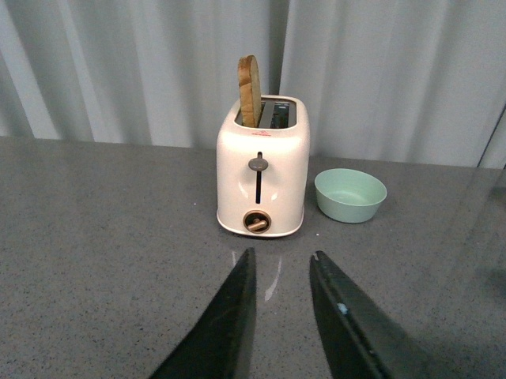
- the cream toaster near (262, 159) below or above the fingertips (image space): above
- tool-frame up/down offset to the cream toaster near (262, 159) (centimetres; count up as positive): -9
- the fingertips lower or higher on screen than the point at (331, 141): lower
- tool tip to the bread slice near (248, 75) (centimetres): 37
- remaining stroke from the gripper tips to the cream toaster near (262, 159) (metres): 0.27
